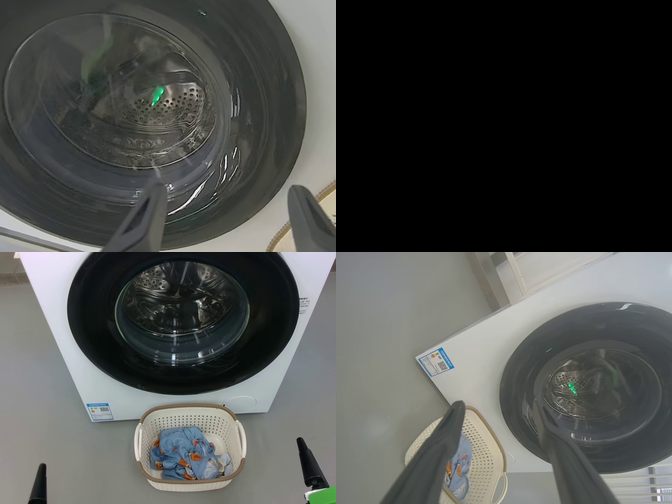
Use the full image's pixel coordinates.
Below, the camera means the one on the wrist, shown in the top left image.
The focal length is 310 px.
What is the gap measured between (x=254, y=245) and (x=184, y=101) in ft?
0.996

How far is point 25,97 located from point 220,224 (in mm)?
328

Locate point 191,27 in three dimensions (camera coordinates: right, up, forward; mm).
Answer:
(26, 107, 337)

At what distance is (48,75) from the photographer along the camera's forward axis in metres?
0.425

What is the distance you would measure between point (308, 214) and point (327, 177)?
42.8cm

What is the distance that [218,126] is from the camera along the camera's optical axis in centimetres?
43.7

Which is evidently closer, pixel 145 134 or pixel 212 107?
pixel 212 107

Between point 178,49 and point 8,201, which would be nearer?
point 178,49

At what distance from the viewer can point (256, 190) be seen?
1.393ft

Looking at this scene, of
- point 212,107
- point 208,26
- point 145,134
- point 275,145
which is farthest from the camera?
point 145,134

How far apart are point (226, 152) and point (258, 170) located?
0.050m

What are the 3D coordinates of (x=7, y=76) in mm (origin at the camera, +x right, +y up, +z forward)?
(-190, 59, 401)

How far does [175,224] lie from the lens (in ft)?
1.577

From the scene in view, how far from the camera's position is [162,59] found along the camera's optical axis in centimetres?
42.0

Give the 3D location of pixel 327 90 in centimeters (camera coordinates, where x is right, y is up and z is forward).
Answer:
(20.5, 4.8, 37.5)

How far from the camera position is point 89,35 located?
1.290ft

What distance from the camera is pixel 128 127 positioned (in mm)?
492

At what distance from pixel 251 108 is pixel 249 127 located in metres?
0.029

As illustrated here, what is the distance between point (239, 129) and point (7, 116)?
300 mm

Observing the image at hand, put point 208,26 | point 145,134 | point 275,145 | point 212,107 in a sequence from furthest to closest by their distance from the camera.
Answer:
point 145,134, point 212,107, point 275,145, point 208,26

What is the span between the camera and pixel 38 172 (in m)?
0.471

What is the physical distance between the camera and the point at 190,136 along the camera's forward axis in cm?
48.2

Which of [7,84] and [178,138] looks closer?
[7,84]
